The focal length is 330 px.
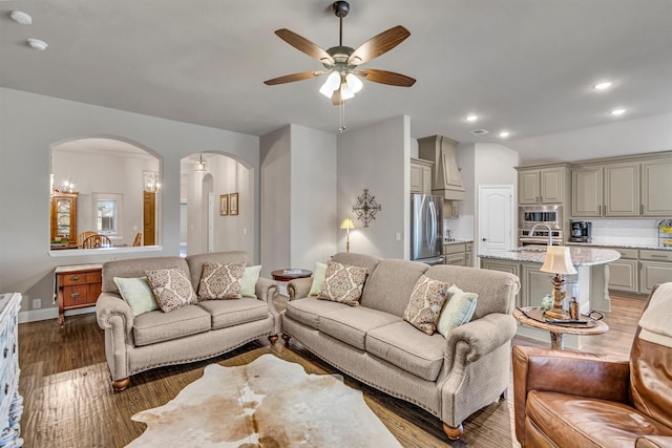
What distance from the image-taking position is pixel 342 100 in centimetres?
281

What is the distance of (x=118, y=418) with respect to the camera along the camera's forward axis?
227 cm

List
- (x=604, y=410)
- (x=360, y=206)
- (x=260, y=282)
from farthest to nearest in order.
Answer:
(x=360, y=206)
(x=260, y=282)
(x=604, y=410)

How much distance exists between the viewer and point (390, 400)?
2494 millimetres

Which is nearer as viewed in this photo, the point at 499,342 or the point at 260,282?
the point at 499,342

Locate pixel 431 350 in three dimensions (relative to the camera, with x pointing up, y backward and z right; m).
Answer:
(-0.85, -2.20, 0.64)

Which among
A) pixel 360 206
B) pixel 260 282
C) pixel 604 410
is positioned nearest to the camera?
pixel 604 410

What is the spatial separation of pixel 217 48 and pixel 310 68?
93 centimetres

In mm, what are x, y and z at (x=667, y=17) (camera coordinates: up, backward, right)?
(1635, -2590, 2619)

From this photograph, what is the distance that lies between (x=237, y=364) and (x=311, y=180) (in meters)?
3.42

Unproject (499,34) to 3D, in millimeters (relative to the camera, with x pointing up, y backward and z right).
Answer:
(1635, -2818, 1405)

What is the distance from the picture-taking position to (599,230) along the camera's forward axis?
645cm

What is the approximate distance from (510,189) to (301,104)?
16.5 ft

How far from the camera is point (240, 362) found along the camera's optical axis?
314 cm

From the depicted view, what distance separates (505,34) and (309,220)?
384 cm

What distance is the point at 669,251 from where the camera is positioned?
536 centimetres

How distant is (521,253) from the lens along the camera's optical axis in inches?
175

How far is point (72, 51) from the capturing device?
124 inches

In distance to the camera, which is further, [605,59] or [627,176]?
[627,176]

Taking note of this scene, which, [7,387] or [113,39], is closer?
[7,387]

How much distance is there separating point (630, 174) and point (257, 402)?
23.3 feet

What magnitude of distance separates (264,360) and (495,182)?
20.3ft

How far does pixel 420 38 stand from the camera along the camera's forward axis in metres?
2.87
